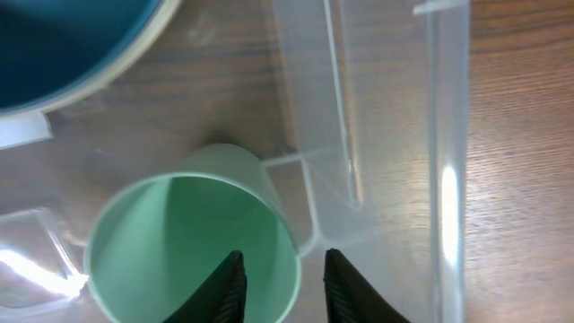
What about the container at column 317, row 82, within 8 centimeters of the jaw tips? Answer in JSON. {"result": false}
